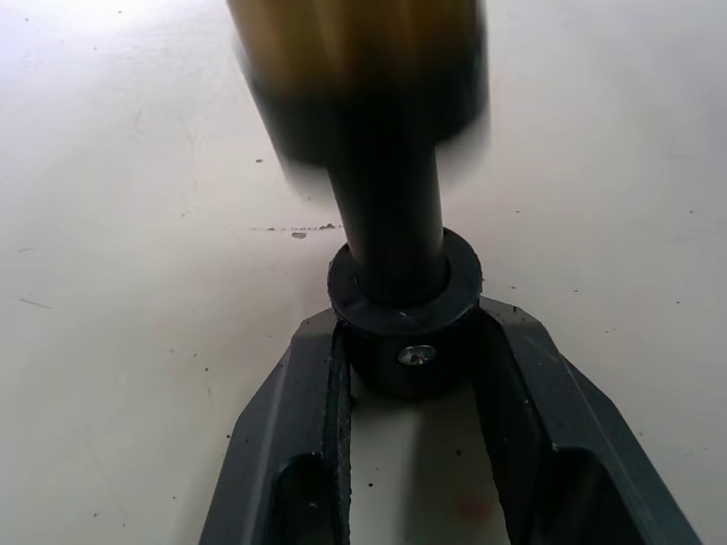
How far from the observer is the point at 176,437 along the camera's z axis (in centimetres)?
9.7

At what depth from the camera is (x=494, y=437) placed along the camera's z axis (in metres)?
0.076

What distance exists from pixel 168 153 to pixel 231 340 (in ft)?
0.293

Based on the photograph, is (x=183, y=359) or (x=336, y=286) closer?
(x=336, y=286)

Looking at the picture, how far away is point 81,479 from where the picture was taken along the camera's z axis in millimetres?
95

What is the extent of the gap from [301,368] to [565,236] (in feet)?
0.266

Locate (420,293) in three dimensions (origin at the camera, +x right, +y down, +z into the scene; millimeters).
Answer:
(9, 3, 76)

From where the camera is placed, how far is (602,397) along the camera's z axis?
64 millimetres

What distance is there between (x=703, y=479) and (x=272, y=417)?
0.080m

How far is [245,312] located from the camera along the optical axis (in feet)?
0.375

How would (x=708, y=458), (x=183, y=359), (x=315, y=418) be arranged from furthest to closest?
(x=183, y=359) > (x=708, y=458) > (x=315, y=418)

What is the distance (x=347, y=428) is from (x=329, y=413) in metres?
0.019

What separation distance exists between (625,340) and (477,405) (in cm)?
3.8

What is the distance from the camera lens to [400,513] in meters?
0.083

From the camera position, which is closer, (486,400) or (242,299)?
(486,400)

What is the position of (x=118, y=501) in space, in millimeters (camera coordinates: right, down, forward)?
(-51, 47, 91)

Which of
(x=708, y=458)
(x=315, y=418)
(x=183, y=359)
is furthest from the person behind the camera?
(x=183, y=359)

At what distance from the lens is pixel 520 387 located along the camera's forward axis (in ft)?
0.216

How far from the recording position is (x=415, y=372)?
8.3cm

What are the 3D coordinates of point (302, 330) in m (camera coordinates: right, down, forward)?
(-0.011, 0.010, 0.080)

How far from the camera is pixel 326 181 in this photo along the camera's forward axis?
62 mm
